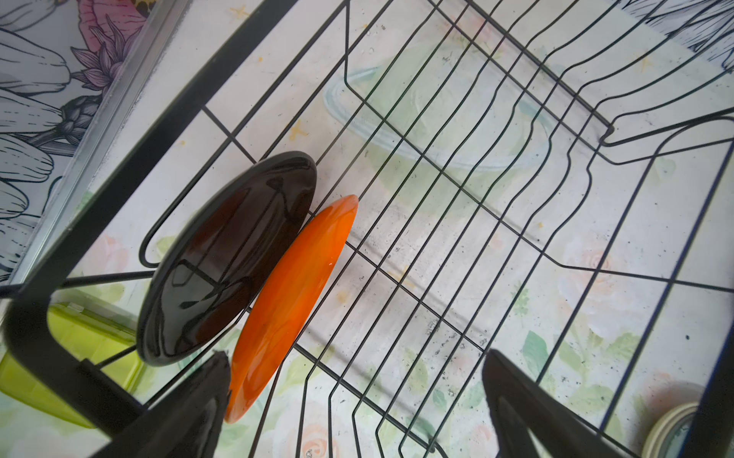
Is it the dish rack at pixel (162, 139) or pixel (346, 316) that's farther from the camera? Pixel (346, 316)
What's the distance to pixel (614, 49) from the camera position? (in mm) 333 millimetres
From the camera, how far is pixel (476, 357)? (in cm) 27.6 centimetres
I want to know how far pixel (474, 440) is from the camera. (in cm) 26.9 centimetres
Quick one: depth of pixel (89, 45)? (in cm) 26.4 centimetres
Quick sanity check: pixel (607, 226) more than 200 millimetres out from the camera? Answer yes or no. Yes
